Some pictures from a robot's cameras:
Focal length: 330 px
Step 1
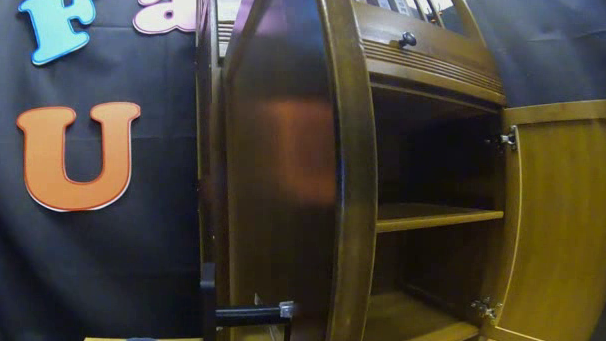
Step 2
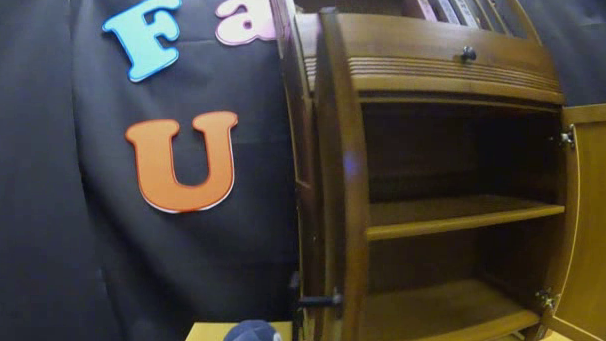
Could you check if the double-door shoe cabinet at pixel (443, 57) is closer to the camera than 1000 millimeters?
yes

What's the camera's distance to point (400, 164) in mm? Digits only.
742

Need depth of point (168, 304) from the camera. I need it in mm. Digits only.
788

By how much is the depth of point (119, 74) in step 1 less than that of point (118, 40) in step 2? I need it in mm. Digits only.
108

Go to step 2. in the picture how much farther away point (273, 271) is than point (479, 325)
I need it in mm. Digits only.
305

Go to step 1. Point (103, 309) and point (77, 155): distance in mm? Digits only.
440

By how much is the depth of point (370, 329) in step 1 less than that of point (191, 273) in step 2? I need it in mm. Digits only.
230

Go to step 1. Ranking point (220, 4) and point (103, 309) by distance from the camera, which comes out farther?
point (103, 309)

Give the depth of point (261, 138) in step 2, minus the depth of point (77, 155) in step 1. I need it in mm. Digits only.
241

